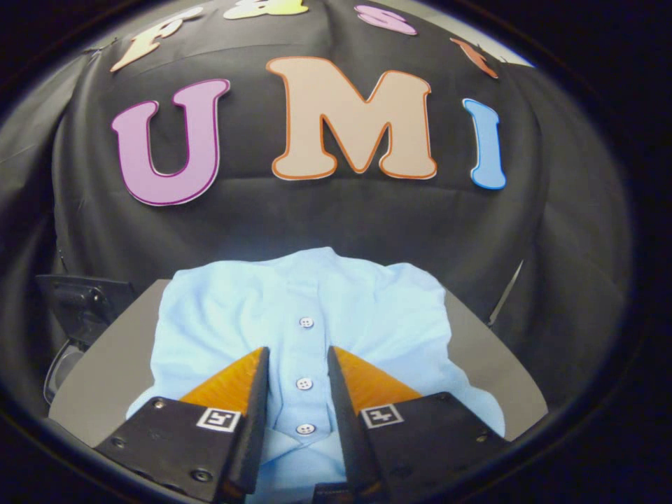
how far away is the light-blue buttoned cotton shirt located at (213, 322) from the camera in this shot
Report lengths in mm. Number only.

137

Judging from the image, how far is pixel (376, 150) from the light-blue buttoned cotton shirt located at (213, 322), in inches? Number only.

14.7

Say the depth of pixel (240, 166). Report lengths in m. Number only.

0.335

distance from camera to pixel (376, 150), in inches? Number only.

14.1

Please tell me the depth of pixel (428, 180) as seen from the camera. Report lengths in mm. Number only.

406

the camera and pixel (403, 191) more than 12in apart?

yes

